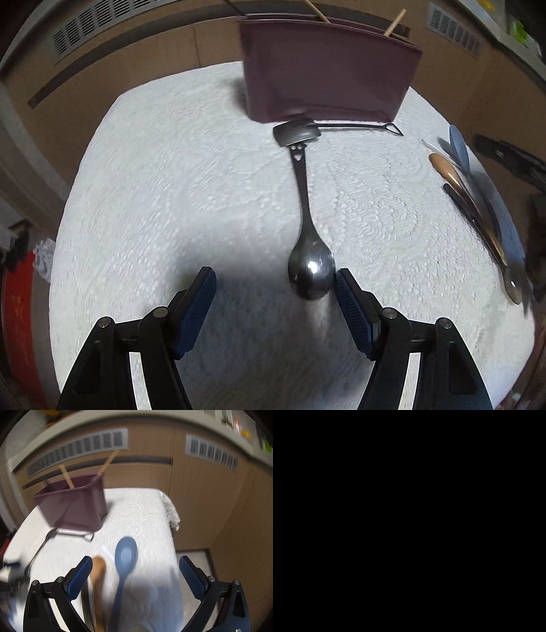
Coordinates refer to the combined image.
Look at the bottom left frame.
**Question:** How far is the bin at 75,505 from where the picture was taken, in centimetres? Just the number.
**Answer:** 16.7

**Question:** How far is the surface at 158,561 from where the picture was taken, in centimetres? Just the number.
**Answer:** 16.6

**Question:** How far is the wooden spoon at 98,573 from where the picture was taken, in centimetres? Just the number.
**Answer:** 14.2

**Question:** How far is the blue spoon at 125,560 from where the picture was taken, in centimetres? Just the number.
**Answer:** 15.4

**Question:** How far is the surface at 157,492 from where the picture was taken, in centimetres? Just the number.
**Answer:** 34.6

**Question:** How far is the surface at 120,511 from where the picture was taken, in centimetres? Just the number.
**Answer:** 26.7

